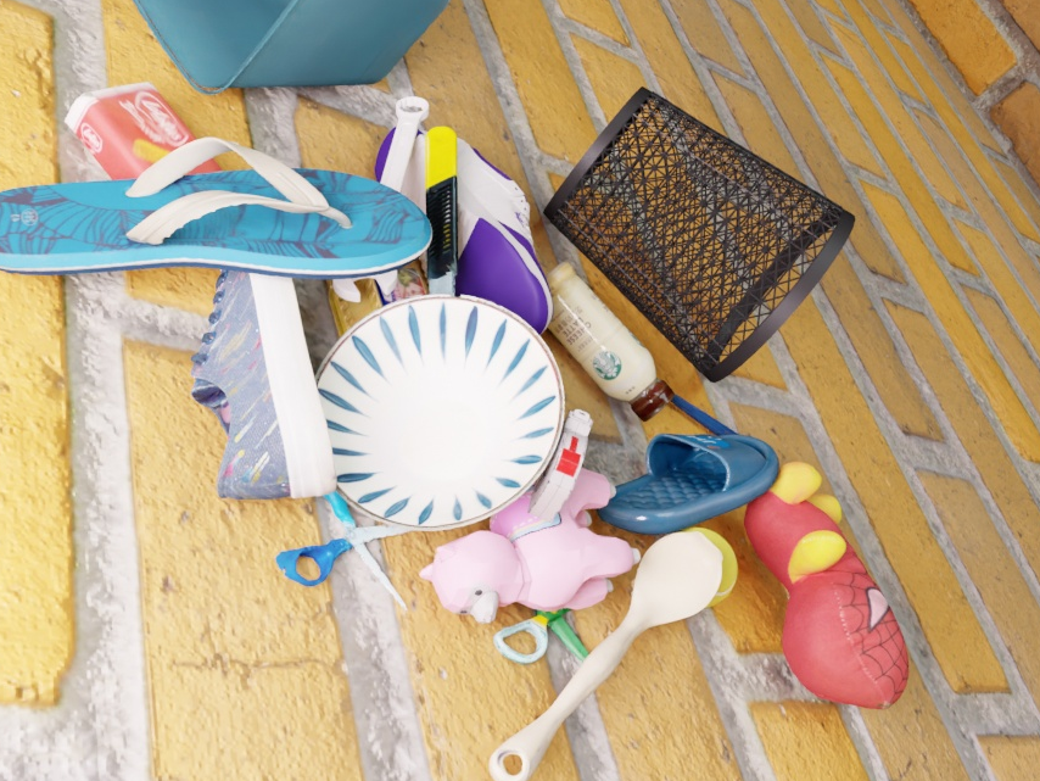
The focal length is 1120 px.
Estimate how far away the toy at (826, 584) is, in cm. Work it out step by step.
Edge pixels: (780, 467), (896, 700)
Actual span parallel to the image plane ≈ 22.8 cm
Span in the image = √((896 − 780)² + (700 − 467)²) = 260 px
Distance = focal length × actual span / span in the image = 1120 × 22.8 / 260 = 98.2 cm
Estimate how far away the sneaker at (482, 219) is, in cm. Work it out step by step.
Edge pixels: (421, 130), (520, 316)
Actual span parallel to the image plane ≈ 18.8 cm
Span in the image = √((520 − 421)² + (316 − 130)²) = 211 px
Distance = focal length × actual span / span in the image = 1120 × 18.8 / 211 = 99.8 cm
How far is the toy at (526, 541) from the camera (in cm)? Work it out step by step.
Edge pixels: (420, 573), (615, 490)
Actual span parallel to the image plane ≈ 15.1 cm
Span in the image = √((615 − 420)² + (573 − 490)²) = 212 px
Distance = focal length × actual span / span in the image = 1120 × 15.1 / 212 = 79.8 cm
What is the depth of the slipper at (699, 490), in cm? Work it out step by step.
Edge pixels: (616, 486), (771, 486)
Actual span parallel to the image plane ≈ 13.2 cm
Span in the image = 771 − 616 = 155 px
Distance = focal length × actual span / span in the image = 1120 × 13.2 / 155 = 95.4 cm
